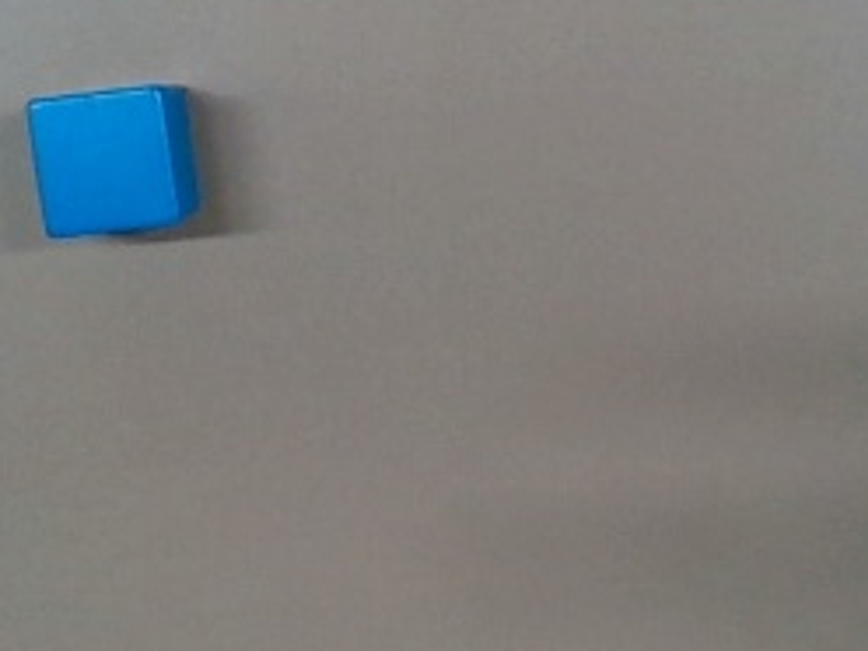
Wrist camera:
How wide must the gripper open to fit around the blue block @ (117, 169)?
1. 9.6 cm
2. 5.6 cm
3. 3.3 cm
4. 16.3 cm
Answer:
2
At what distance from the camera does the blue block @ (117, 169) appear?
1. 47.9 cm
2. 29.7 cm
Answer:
1
